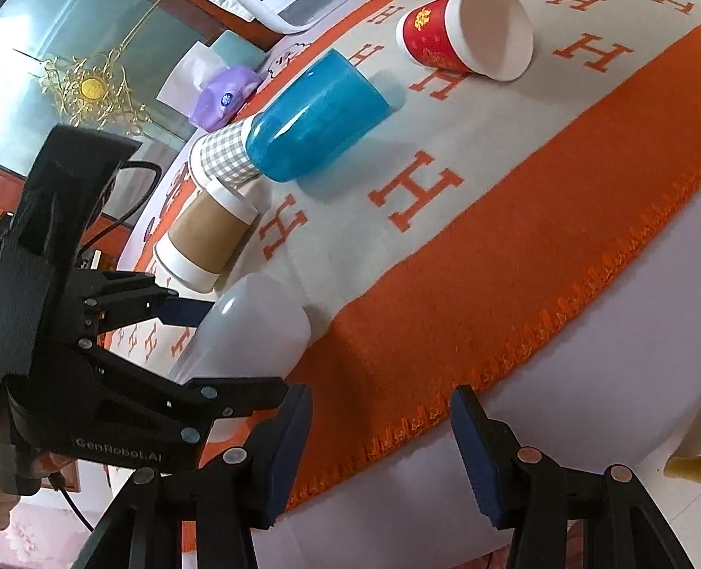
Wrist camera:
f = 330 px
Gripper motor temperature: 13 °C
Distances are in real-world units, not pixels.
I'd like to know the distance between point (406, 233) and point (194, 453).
~14.5 centimetres
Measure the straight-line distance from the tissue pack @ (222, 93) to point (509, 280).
~55.8 centimetres
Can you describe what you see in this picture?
Several cups lie or stand on an orange and cream cloth patterned with the letter H, with a black gripper at the left around a whitish cup and two more black jaws at the bottom edge.
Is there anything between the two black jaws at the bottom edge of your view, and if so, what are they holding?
No, those jaws are open and not holding anything.
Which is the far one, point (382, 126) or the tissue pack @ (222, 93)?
the tissue pack @ (222, 93)
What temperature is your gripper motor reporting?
13 °C
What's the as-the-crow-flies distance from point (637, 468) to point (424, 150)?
~20.2 centimetres
